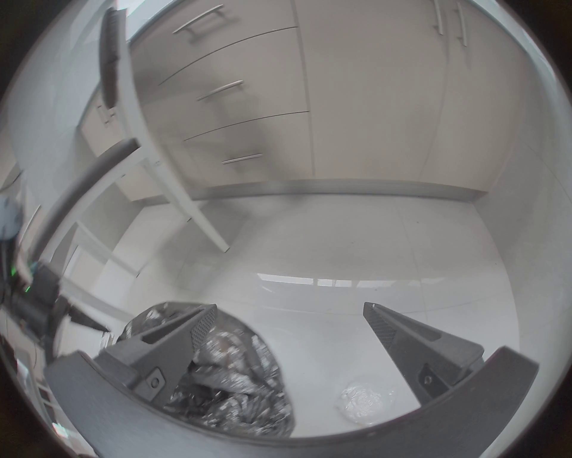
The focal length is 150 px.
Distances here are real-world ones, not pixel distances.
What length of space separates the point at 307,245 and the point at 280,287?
6.16 inches

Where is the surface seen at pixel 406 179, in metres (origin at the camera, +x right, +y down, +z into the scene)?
(0.414, -0.172, 0.434)

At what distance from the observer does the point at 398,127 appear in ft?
1.04

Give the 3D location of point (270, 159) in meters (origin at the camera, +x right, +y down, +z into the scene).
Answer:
(-0.053, -0.234, 0.487)

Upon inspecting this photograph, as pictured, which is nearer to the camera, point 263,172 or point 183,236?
point 263,172

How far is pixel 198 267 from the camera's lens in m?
0.50

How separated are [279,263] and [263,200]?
318 millimetres

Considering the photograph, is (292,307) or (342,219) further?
(342,219)

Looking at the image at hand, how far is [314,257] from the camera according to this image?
0.46 meters

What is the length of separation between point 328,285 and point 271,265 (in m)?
0.18

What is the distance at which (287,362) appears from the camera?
0.963 feet

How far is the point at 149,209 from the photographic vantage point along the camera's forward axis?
871mm

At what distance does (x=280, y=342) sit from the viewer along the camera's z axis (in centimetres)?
32.4

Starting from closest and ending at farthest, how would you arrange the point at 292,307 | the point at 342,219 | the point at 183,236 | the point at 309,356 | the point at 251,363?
the point at 251,363 < the point at 309,356 < the point at 292,307 < the point at 342,219 < the point at 183,236

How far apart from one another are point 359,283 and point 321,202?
13.24 inches

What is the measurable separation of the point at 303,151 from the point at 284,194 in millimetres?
247

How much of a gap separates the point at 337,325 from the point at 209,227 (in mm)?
440

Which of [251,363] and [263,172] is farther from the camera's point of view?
[263,172]

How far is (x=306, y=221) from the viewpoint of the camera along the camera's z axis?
55.1 cm

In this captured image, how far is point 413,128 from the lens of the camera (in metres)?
0.31

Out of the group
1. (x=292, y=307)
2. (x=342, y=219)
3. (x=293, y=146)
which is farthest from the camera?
(x=342, y=219)

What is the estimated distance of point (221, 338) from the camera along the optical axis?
128 millimetres

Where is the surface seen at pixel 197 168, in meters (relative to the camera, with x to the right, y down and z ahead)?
(-0.362, -0.247, 0.551)
